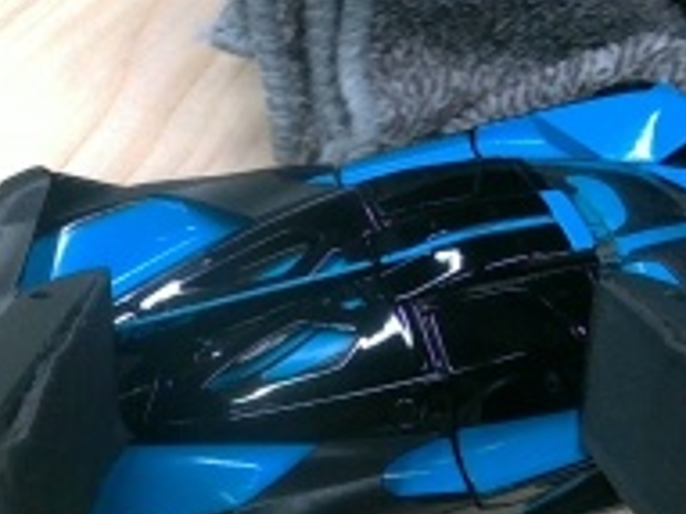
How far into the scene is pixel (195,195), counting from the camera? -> 4.2 inches.
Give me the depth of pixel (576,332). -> The camera is 3.8 inches from pixel (576,332).
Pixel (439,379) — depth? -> That's 3.6 inches.
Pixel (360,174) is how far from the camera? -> Its depth is about 4.4 inches.
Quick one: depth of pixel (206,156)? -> 6.7 inches.
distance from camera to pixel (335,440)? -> Its depth is about 3.5 inches.
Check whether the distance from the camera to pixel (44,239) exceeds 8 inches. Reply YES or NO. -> NO.
